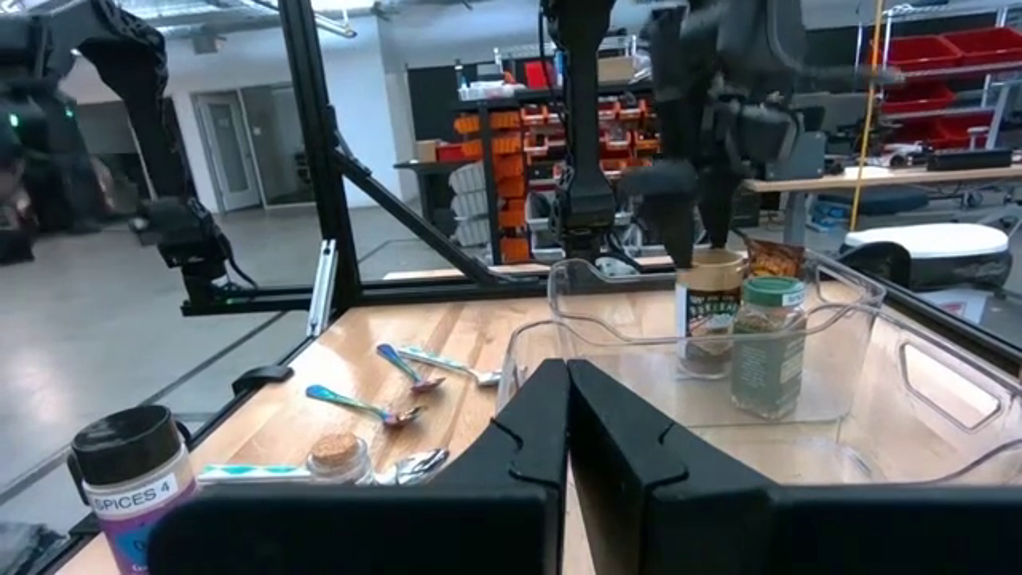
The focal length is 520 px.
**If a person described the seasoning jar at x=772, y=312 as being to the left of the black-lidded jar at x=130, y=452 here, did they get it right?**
no

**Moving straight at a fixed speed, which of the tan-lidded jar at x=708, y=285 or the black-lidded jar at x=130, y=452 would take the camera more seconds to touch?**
the tan-lidded jar

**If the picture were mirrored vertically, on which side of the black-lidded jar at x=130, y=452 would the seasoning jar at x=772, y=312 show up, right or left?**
right

